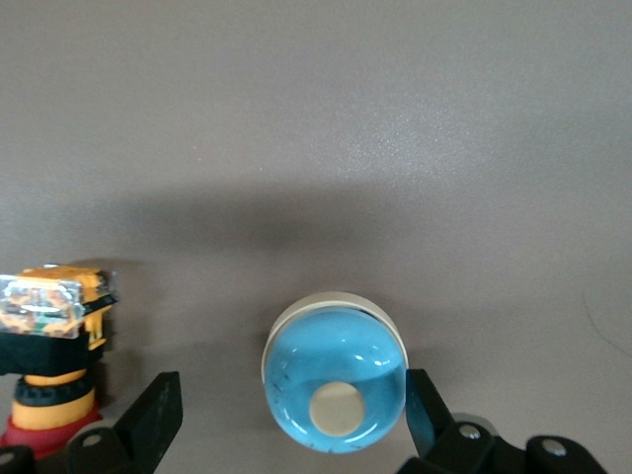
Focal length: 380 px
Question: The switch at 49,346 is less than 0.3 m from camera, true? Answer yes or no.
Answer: Yes.

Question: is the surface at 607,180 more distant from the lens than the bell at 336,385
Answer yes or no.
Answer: Yes.

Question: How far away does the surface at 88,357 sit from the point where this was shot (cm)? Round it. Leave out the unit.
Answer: 16

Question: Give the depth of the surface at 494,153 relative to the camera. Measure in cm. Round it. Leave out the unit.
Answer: 16

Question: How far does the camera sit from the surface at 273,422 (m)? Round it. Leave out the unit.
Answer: 0.18

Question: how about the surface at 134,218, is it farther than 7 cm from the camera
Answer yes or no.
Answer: Yes.

